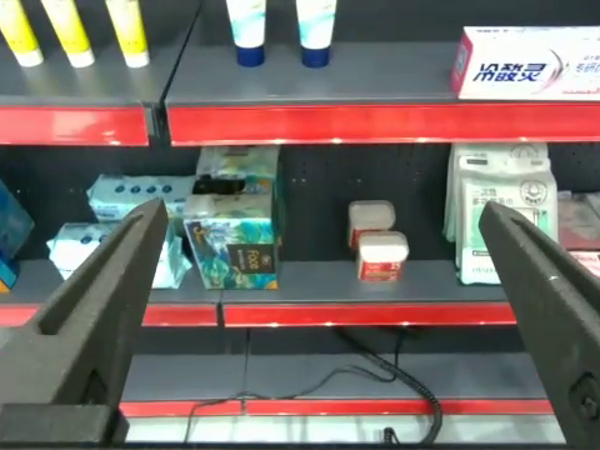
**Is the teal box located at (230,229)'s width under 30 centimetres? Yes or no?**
Yes

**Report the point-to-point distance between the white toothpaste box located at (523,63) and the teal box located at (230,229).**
~41.5 centimetres

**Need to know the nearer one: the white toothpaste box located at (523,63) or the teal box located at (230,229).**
The white toothpaste box

